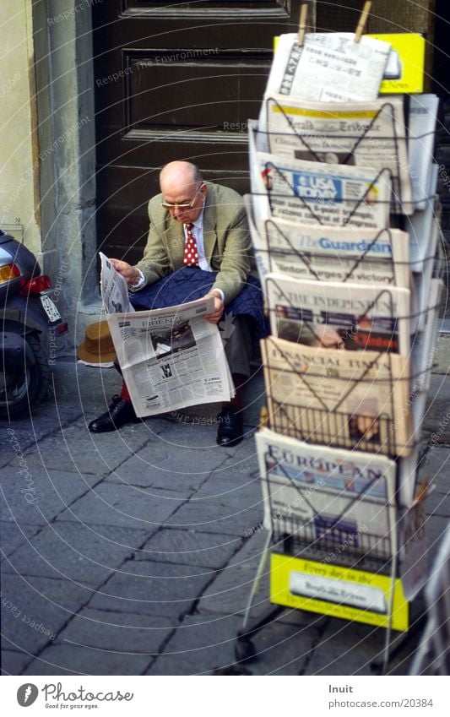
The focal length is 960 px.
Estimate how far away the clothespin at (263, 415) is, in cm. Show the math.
Edges: (264, 405), (264, 427)
Actual size: about 6.0 cm
Apparent size = 427 - 405 = 22 px
Distance from the camera = focal length * actual size / apparent size = 960 * 6.0 / 22 = 261.8 cm
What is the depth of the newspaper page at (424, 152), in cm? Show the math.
Edges: (423, 94), (418, 210)
Actual size: about 29.3 cm
Apparent size = sqrt((423 - 418)^2 + (210 - 94)^2) = 116 px
Distance from the camera = focal length * actual size / apparent size = 960 * 29.3 / 116 = 242.5 cm
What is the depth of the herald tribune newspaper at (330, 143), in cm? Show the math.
Edges: (268, 149), (407, 149)
Actual size: about 34.3 cm
Apparent size = 407 - 268 = 139 px
Distance from the camera = focal length * actual size / apparent size = 960 * 34.3 / 139 = 236.9 cm
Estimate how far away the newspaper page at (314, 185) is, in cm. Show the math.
Edges: (258, 178), (391, 198)
Actual size: about 33.5 cm
Apparent size = sqrt((391 - 258)^2 + (198 - 178)^2) = 134 px
Distance from the camera = focal length * actual size / apparent size = 960 * 33.5 / 134 = 240.0 cm
